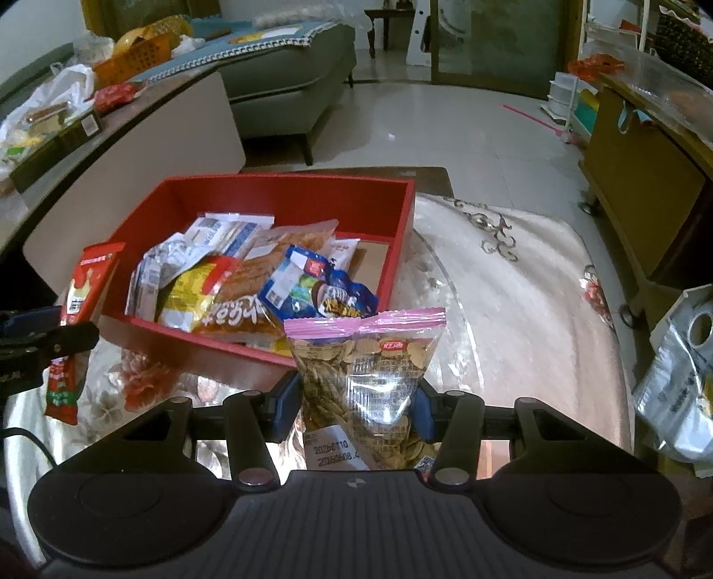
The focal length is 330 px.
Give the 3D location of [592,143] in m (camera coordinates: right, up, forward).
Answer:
(0.593, 0.399, 0.610)

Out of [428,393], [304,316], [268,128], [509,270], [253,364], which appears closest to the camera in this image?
[428,393]

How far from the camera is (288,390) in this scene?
4.45 inches

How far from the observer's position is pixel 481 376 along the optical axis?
235mm

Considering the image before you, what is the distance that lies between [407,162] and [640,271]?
721mm

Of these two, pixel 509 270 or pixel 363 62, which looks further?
pixel 363 62

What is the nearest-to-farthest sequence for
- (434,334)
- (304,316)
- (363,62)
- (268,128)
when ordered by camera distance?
(434,334), (304,316), (268,128), (363,62)

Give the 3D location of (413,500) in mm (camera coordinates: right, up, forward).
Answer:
(10, -34, 50)

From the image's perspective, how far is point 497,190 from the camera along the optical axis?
2.735 feet

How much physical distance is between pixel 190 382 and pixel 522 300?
295mm

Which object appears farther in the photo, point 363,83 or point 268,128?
point 363,83

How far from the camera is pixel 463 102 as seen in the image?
1276 millimetres

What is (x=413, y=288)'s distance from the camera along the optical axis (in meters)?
0.292

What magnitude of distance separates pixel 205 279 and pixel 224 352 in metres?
0.108

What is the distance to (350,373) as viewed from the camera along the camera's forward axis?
0.441 feet

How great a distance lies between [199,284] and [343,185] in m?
0.156

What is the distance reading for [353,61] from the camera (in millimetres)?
1249

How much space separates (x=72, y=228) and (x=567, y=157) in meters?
1.374

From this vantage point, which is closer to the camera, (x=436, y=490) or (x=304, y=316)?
(x=436, y=490)

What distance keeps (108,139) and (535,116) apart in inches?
61.54

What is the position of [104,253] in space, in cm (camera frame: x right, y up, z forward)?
(-18.4, 3.6, 19.2)

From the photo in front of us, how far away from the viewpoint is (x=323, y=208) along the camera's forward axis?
0.319m

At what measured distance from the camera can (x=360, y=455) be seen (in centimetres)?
12.6
